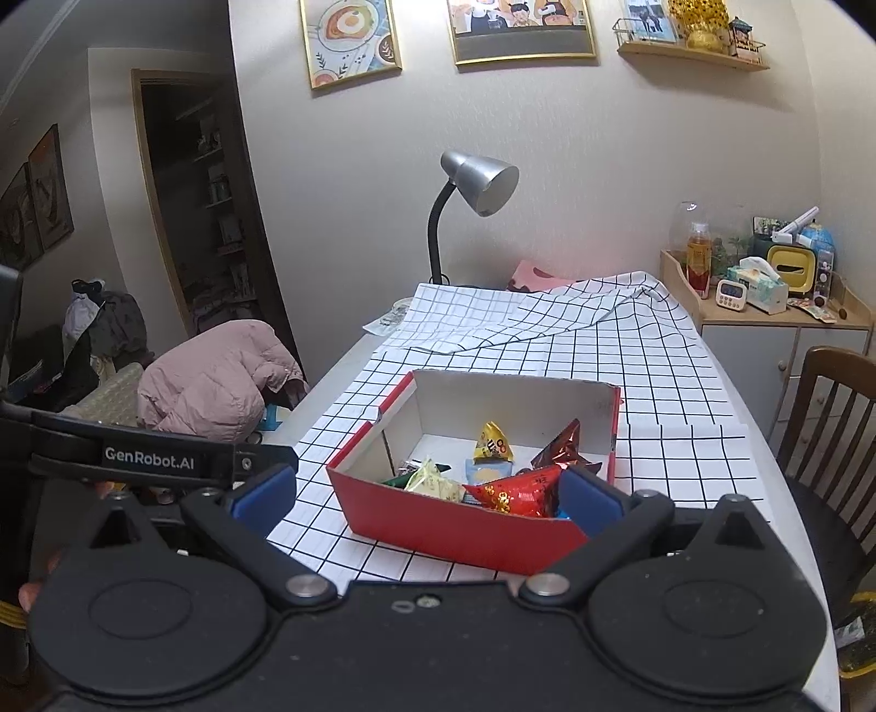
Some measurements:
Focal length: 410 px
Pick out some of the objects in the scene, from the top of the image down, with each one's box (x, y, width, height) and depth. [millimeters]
1. silver desk lamp: [428, 150, 92, 134]; 771 mm
2. tissue box: [726, 266, 63, 49]; 689 mm
3. white digital timer: [715, 279, 32, 33]; 747 mm
4. pink jacket: [137, 320, 169, 122]; 1023 mm
5. red cardboard box: [327, 370, 293, 205]; 576 mm
6. red snack bag: [531, 418, 71, 56]; 437 mm
7. yellow snack bag: [473, 421, 40, 41]; 510 mm
8. yellow snack bag: [405, 458, 60, 45]; 414 mm
9. red snack bag: [463, 465, 100, 53]; 375 mm

